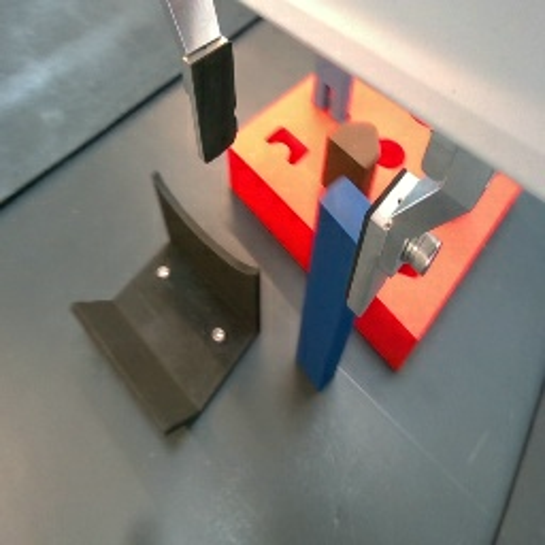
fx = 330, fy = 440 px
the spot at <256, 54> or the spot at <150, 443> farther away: the spot at <256, 54>
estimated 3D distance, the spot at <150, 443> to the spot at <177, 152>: 256 mm
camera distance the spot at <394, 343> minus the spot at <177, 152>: -134 mm
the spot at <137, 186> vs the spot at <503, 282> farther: the spot at <137, 186>
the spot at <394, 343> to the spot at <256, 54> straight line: 387 mm
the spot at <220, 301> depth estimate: 310 mm
